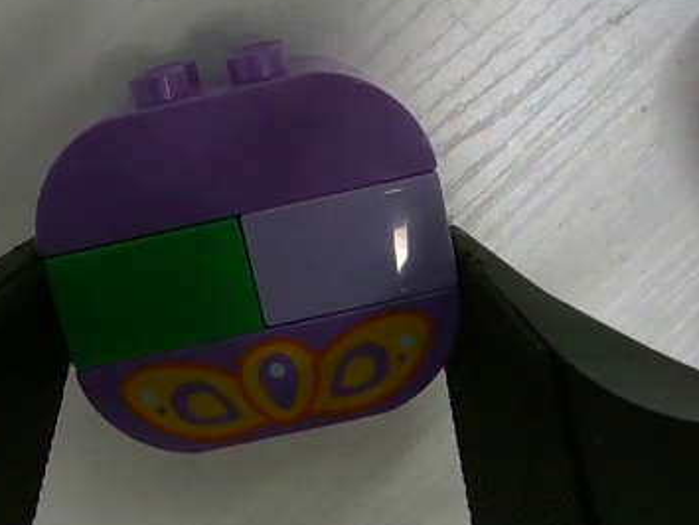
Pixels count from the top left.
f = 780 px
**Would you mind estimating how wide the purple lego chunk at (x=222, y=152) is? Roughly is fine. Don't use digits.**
two centimetres

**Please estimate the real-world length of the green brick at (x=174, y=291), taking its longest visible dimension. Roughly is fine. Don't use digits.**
three centimetres

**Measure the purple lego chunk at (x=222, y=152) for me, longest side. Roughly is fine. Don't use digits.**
five centimetres

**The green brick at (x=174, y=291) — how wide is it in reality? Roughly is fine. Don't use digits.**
two centimetres

